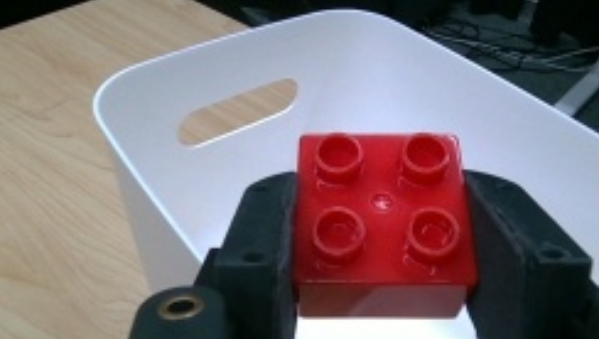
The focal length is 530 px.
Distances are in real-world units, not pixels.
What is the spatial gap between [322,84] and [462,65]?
0.093 m

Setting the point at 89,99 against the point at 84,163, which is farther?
the point at 89,99

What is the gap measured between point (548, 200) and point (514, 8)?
203.4cm

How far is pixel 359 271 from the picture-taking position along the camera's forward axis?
0.085 metres

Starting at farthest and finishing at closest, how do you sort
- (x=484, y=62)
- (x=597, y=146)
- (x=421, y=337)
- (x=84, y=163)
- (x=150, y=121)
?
(x=484, y=62) > (x=84, y=163) > (x=421, y=337) > (x=150, y=121) > (x=597, y=146)

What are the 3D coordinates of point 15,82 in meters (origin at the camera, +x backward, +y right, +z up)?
(-0.502, -0.257, 0.079)

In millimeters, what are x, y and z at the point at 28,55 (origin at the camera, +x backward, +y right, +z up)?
(-538, -263, 111)

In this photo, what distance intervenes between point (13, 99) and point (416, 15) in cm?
153.3

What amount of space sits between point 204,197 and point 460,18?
6.477ft

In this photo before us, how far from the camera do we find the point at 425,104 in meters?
0.309

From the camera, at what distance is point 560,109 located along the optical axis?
1.602 meters

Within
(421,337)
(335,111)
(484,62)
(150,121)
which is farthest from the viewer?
(484,62)

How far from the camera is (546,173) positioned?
0.854ft

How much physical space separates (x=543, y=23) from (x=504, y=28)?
156 millimetres

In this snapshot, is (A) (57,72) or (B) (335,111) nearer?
(B) (335,111)

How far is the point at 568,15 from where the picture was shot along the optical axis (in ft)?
6.136

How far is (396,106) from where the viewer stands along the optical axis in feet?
1.071

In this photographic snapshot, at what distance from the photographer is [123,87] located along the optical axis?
0.256 metres

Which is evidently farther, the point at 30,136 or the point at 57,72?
the point at 57,72

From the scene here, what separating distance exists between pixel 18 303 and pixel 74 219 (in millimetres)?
70

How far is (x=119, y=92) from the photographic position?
253mm

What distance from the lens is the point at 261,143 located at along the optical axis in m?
0.340

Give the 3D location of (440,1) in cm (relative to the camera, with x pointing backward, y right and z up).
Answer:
(-190.9, 51.5, 61.0)
